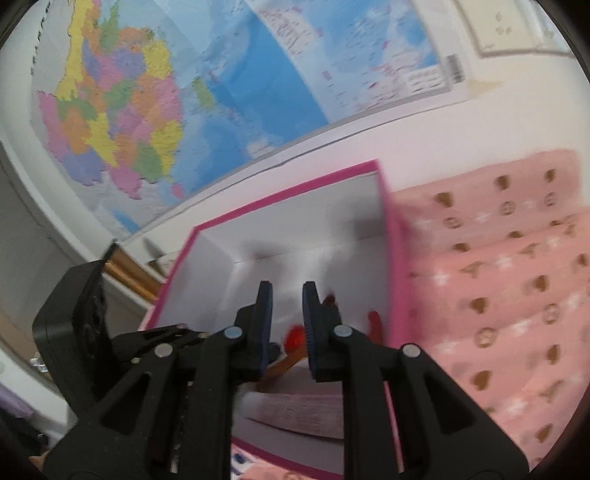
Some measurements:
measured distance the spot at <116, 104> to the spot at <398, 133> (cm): 40
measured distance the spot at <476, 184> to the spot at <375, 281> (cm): 16
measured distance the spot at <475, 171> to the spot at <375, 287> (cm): 17
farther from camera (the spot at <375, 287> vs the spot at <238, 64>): spot at <375, 287>
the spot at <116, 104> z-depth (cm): 24
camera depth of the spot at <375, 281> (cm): 23
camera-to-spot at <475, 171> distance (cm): 17
